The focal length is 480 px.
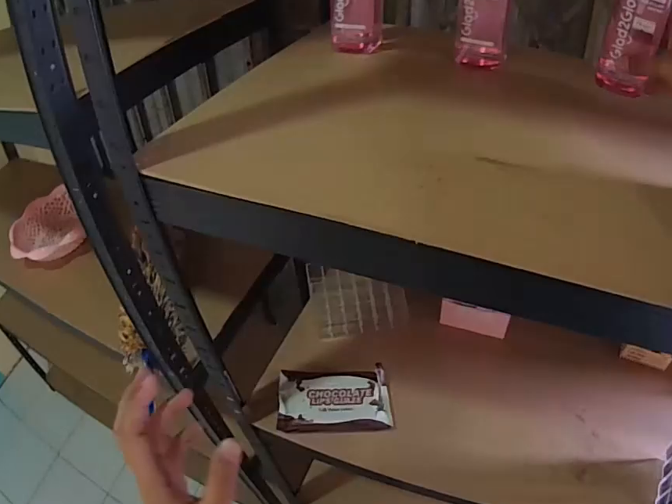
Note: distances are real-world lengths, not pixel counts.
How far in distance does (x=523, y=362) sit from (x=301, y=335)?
34.7cm

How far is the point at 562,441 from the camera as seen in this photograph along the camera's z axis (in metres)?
0.570

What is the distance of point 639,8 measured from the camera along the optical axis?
343mm

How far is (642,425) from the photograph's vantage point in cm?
56.8

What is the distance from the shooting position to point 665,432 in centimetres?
55.3

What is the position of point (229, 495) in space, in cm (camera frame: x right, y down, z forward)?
(-7.4, 15.2, 27.5)

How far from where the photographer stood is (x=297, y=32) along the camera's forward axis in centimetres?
67.6

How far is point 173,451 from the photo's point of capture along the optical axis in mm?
330

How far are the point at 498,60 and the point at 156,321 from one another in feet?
1.727

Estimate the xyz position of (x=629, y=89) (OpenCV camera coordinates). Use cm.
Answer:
(28.0, -16.6, 39.0)

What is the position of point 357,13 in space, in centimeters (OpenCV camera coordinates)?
(1.4, -27.4, 50.7)

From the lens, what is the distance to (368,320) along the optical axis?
75.7 centimetres

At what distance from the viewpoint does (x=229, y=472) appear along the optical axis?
28.1 centimetres

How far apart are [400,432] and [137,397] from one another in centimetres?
41.6

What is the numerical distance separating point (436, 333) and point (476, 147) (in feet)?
1.378

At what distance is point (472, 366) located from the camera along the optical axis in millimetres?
671
